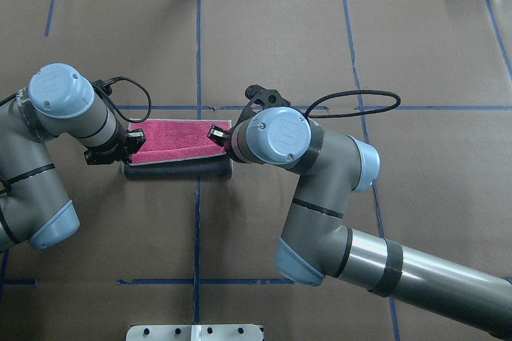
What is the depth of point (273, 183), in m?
0.83
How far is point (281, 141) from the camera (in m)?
0.48
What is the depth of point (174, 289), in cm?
75.2
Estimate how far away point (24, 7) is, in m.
0.99
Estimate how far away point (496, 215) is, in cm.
81.3
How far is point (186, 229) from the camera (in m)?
0.79
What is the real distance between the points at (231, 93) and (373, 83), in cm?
36.1
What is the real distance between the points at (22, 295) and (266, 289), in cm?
49.2
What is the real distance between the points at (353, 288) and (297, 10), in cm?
71.5
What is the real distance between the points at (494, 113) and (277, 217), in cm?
60.3
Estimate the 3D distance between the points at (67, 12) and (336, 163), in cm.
82.6
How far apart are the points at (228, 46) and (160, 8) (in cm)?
21.9
